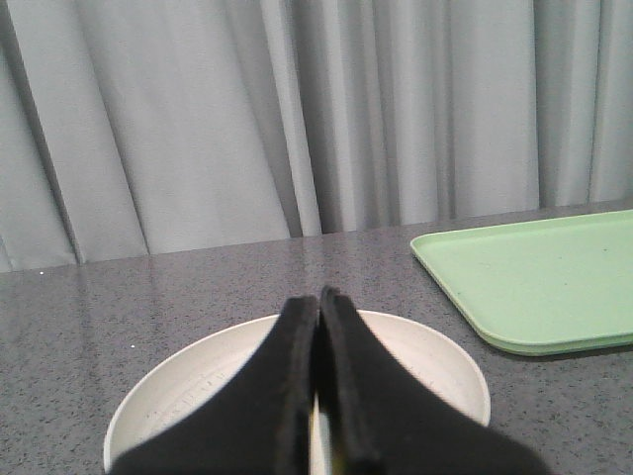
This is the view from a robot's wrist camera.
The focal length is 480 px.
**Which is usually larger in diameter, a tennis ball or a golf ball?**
A tennis ball is larger in diameter than a golf ball.

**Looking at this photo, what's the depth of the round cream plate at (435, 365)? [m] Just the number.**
0.299

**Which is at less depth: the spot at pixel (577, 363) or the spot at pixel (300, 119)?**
spot at pixel (577, 363)

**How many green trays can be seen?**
There is one green tray.

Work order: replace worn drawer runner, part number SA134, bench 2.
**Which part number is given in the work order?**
SA134

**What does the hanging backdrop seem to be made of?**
Fabric

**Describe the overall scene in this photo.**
A round cream plate and a green tray with rounded corners rest on a dark grey, speckled surface. Pale grey curtains hang in folds behind them. A dark, blurry shape, probably part of the gripper, sticks up at the bottom of the view.

